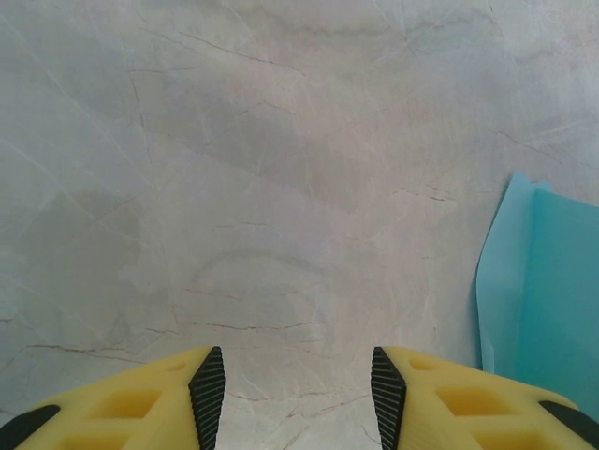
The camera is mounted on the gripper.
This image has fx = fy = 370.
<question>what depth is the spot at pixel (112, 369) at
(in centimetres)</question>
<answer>approx. 10 centimetres</answer>
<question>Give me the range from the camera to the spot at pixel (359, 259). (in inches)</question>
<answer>approx. 6 inches</answer>
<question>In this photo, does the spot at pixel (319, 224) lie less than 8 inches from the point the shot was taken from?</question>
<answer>yes</answer>
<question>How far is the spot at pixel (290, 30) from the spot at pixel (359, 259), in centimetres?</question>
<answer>approx. 9 centimetres</answer>
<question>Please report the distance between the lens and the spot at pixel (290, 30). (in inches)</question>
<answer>approx. 5 inches</answer>
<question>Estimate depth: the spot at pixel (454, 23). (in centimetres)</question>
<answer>approx. 18 centimetres</answer>
